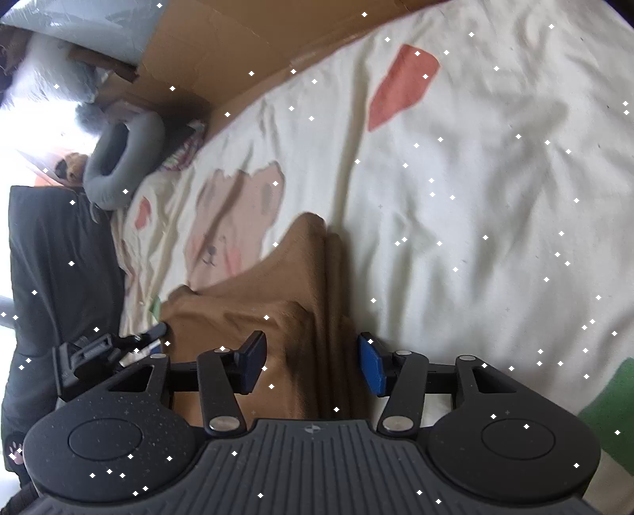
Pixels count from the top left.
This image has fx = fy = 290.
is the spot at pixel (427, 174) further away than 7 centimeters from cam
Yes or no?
yes

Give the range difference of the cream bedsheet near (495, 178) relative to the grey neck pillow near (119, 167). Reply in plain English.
About -40.1 centimeters.

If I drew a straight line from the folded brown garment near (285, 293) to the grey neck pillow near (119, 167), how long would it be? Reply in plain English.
I get 59.9 centimeters.

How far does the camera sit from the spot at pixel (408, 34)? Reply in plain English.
Somewhere near 17.7 centimeters.

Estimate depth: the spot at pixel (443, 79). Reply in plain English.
Roughly 15.1 centimeters from the viewpoint.

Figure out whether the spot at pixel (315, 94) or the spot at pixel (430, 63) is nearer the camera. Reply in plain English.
That would be the spot at pixel (430, 63).

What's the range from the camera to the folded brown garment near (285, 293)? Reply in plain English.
16.7 centimeters.

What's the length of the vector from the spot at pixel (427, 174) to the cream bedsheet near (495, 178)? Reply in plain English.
They're about 4.1 centimeters apart.

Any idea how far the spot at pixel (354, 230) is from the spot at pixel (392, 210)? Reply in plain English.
The distance is about 2.9 centimeters.

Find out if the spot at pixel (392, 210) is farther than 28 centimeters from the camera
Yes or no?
no

